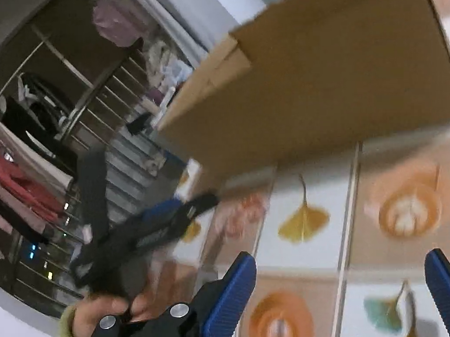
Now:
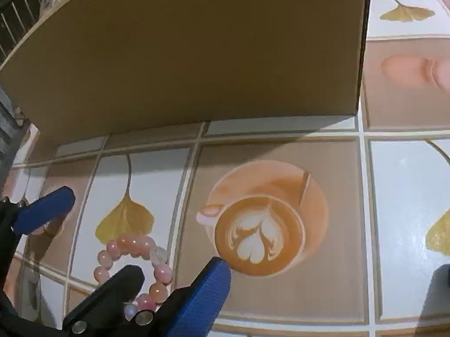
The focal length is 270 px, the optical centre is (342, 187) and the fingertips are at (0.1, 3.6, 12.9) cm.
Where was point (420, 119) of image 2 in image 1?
out of view
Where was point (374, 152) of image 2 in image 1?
out of view
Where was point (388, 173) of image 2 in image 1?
out of view
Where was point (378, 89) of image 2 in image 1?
out of view
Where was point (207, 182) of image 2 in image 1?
[368, 185]
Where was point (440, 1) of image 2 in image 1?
out of view
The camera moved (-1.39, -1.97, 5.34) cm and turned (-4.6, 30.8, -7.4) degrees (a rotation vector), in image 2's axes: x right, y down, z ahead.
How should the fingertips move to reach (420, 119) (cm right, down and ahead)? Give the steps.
Match in image 1: out of view, so can't triangulate
Estimated depth ≈ 14.6 cm
Right of the camera ≈ 4.5 cm
Down from the camera ≈ -3.9 cm
From the fingertips = (right, down, depth) - fingertips = (4.5, -3.9, 14.6) - (0.1, 3.6, 12.9) = (4.4, -7.5, 1.7) cm
Between the fingers? no
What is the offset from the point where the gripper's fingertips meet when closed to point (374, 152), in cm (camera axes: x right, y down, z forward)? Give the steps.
Match in image 1: out of view, so can't triangulate
Estimated depth ≈ 14.0 cm
Right of the camera = (x - centre x) × depth / focal length = (374 - 342) × 14.0 / 270 = 1.7 cm
Down from the camera = (y - centre y) × depth / focal length = (152 - 187) × 14.0 / 270 = -1.8 cm
From the fingertips = (right, down, depth) - fingertips = (1.7, -1.8, 14.0) - (0.1, 3.6, 12.9) = (1.6, -5.4, 1.1) cm
Between the fingers? no
